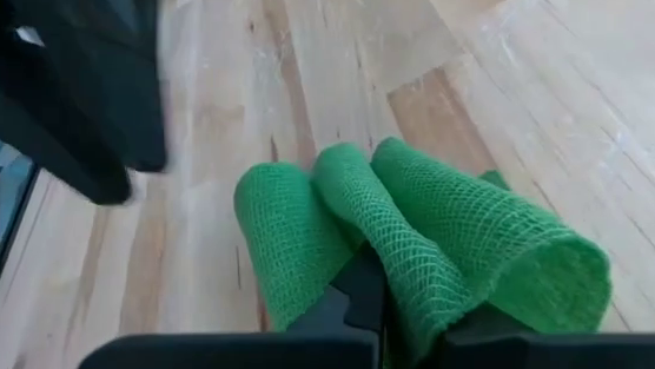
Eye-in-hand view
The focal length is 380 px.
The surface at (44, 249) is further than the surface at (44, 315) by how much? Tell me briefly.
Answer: Depth difference is 4.1 centimetres.
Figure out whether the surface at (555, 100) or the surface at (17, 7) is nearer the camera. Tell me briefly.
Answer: The surface at (17, 7), it seems.
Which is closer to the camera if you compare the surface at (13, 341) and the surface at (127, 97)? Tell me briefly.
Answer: The surface at (127, 97), I think.
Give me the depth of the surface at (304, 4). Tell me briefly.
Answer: 27.7 centimetres or so.
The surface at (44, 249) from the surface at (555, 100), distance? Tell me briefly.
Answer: Roughly 33.7 centimetres in a straight line.
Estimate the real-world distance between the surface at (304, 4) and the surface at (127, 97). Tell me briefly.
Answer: Close to 21.6 centimetres.
